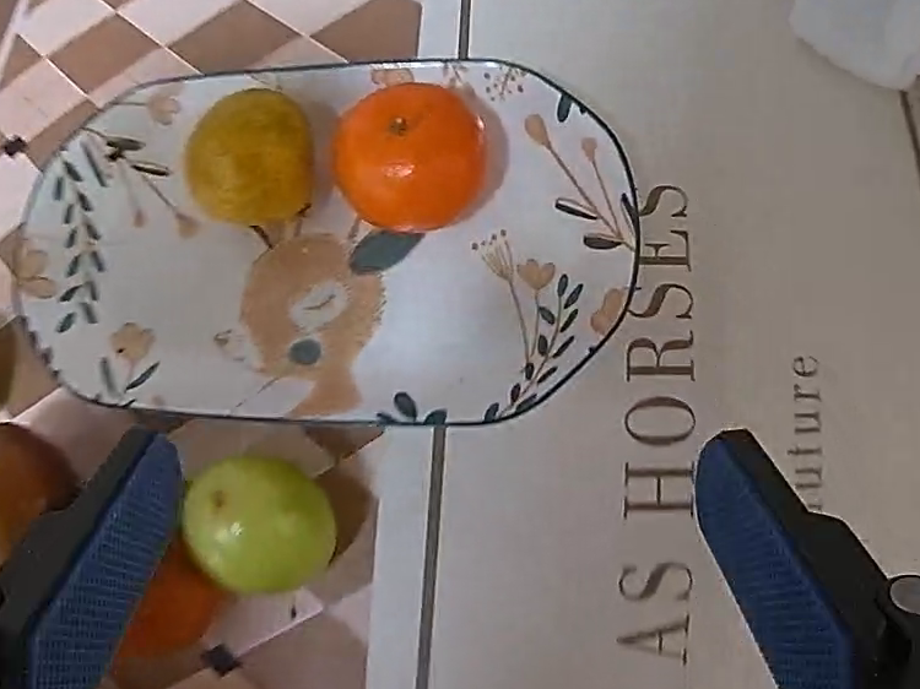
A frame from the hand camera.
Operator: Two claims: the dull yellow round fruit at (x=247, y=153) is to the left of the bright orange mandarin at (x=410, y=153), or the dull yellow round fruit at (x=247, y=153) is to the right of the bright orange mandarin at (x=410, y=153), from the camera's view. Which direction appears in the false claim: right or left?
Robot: right
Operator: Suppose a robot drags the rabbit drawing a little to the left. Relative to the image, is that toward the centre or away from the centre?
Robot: away from the centre
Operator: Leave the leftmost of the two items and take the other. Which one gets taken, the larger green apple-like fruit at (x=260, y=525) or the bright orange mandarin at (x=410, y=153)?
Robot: the bright orange mandarin
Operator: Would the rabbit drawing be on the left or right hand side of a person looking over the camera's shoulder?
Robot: left
